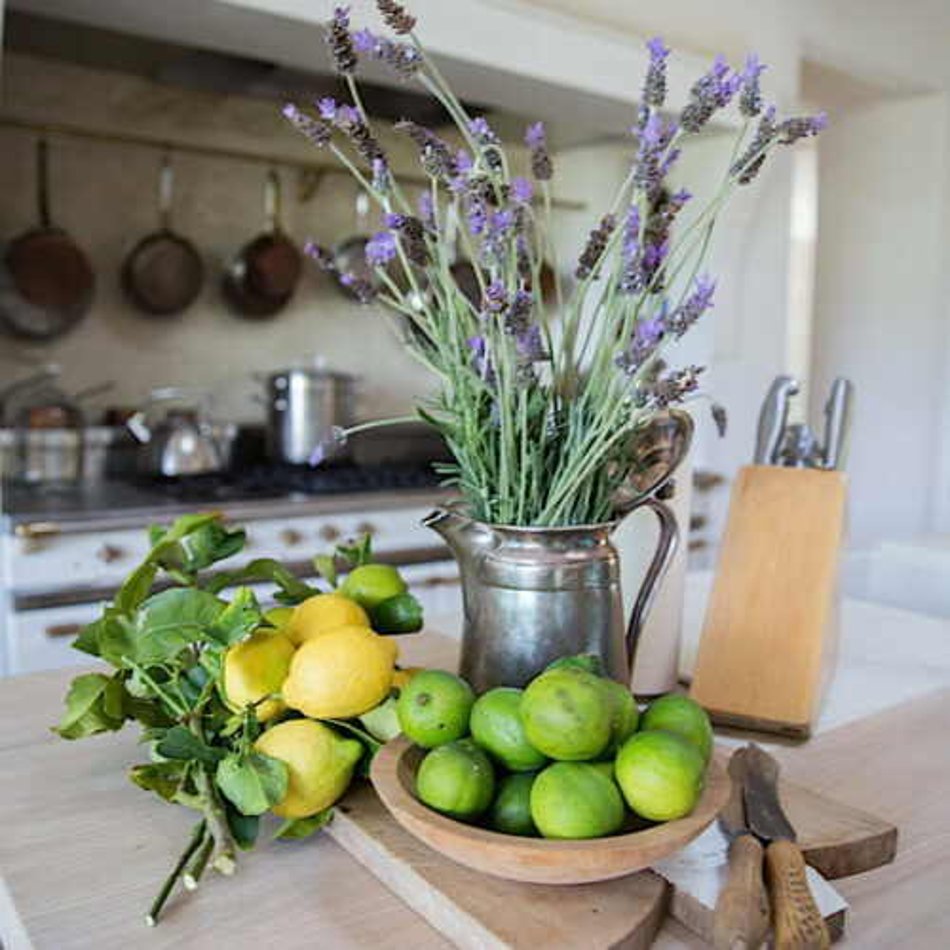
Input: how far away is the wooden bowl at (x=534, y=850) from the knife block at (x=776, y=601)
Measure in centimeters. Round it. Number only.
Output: 56
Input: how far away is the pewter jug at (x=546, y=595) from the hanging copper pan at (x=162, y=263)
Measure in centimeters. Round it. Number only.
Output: 224
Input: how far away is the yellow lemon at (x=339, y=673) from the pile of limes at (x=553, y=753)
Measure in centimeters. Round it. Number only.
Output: 19
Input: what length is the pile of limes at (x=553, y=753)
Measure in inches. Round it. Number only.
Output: 8
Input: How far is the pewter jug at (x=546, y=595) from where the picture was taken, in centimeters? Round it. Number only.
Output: 121
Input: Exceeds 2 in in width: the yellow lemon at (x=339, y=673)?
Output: yes
